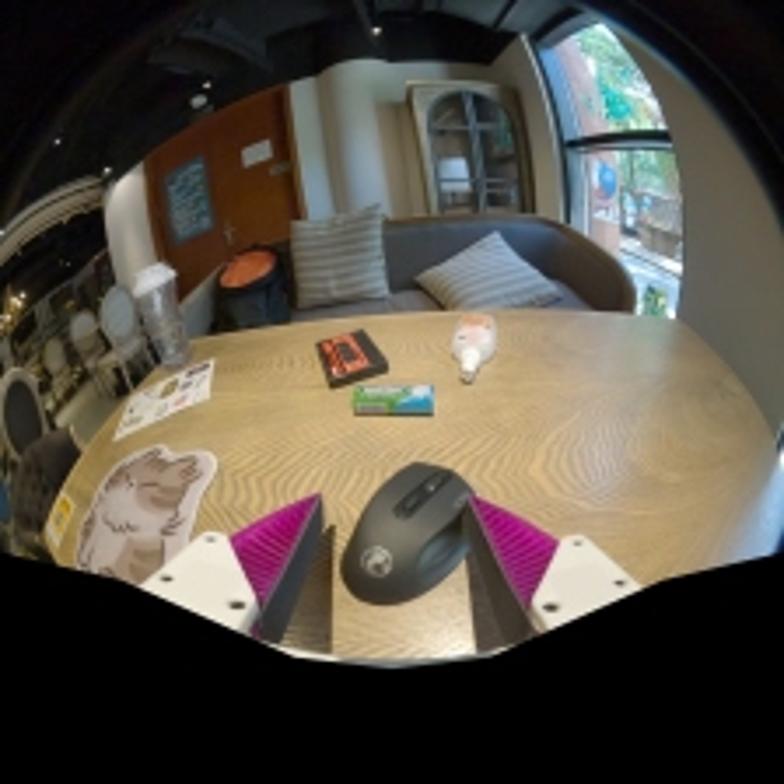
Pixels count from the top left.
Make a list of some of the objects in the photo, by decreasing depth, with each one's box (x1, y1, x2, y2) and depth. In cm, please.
- striped pillow: [290, 203, 388, 308]; 123.7 cm
- black backpack: [210, 245, 290, 332]; 116.6 cm
- striped pillow: [416, 231, 560, 312]; 108.3 cm
- gray sofa: [182, 217, 637, 340]; 100.2 cm
- white sticker sheet: [112, 360, 214, 441]; 44.5 cm
- clear plastic cup: [133, 262, 192, 368]; 42.5 cm
- black and red box: [315, 329, 388, 388]; 41.4 cm
- white plastic bottle: [452, 315, 497, 382]; 39.2 cm
- green and blue box: [354, 385, 434, 416]; 32.7 cm

